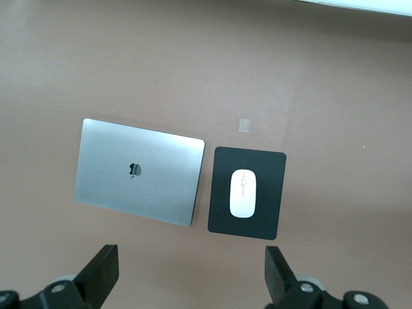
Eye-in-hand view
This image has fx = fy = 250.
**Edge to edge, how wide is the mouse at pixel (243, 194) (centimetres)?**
Approximately 5.9 cm

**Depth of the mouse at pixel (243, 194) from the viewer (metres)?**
Approximately 0.572 m

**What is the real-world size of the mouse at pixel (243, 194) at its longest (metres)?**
Approximately 0.114 m

